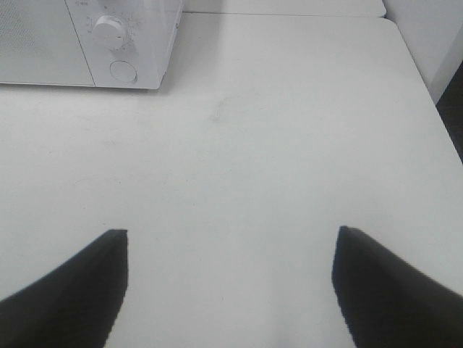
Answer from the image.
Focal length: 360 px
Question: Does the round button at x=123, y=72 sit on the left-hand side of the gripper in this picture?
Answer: yes

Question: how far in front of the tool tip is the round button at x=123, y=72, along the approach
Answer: It's 15.8 inches.

